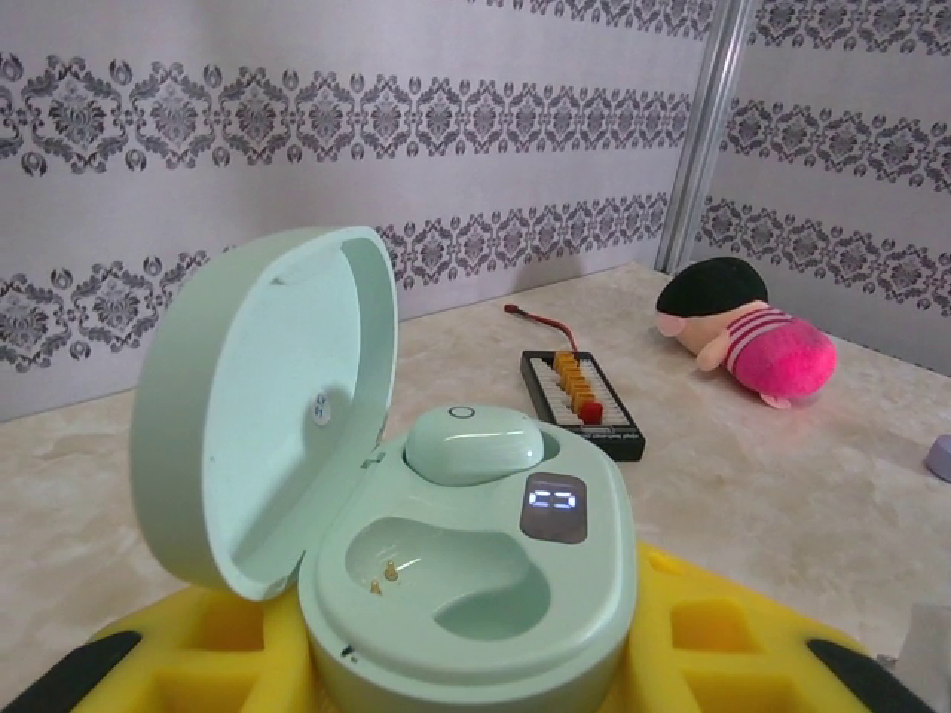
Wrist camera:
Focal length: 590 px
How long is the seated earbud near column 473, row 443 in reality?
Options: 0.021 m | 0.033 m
0.021 m
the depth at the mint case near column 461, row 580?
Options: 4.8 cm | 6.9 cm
6.9 cm
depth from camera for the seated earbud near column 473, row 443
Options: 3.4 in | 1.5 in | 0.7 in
3.4 in
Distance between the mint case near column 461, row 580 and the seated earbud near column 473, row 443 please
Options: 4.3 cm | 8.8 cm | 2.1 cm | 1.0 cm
2.1 cm
